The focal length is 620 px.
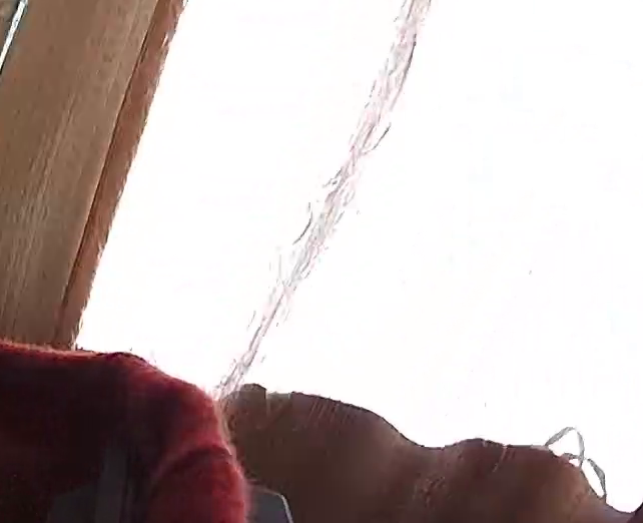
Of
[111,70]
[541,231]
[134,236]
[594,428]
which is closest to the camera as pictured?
[111,70]

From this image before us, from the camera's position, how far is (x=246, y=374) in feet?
1.275

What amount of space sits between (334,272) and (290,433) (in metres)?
0.120

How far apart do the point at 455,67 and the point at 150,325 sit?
0.243 meters

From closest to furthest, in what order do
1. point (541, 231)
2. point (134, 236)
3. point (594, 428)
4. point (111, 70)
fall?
point (111, 70), point (134, 236), point (541, 231), point (594, 428)

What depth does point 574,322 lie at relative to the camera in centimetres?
42.3

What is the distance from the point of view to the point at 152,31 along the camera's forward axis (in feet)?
0.991

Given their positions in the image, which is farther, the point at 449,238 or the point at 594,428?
the point at 594,428

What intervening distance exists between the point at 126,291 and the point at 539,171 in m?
0.273

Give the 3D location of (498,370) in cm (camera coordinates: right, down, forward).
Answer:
(12.8, 7.5, 42.3)

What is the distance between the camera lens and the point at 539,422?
0.443 metres

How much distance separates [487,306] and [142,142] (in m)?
0.244

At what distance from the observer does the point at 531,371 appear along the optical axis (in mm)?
428

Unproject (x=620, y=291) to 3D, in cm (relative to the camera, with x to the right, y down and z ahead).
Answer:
(22.7, 2.0, 42.3)

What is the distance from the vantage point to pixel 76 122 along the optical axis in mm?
305

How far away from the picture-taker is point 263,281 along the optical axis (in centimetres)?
36.9

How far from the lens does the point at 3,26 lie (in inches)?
10.66

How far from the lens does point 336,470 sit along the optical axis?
0.417m

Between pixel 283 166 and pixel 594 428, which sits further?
pixel 594 428

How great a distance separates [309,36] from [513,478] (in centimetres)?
35.2

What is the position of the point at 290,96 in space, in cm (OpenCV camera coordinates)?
(-1.5, -9.1, 33.4)

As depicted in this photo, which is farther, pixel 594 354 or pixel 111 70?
pixel 594 354

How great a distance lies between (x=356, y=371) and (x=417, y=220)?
10.6cm
